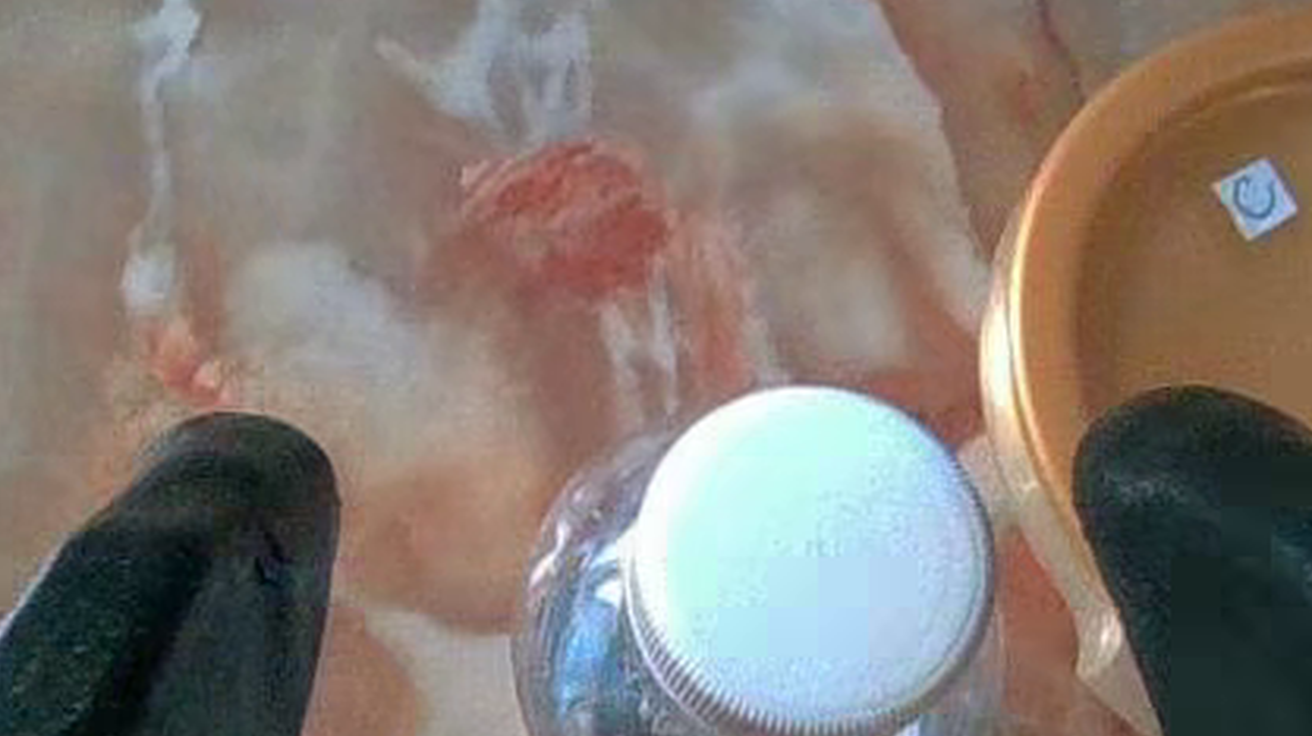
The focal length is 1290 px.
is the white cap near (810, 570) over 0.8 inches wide Yes
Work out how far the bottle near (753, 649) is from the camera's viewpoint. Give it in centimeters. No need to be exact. 10 centimeters
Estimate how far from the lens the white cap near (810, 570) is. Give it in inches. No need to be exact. 4 inches
